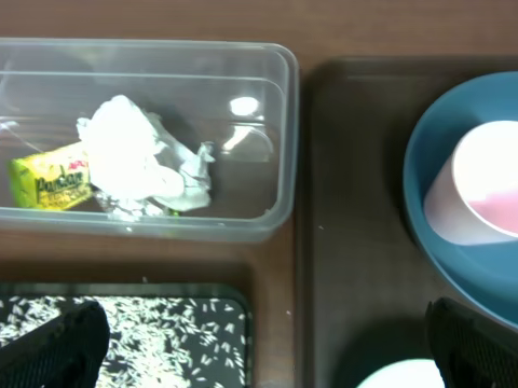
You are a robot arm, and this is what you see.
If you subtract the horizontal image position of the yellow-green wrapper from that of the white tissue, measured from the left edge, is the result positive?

Yes

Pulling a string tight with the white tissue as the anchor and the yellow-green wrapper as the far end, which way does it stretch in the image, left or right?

Left

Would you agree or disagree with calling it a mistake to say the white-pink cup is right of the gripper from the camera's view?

Disagree

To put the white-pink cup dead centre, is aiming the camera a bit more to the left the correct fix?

No

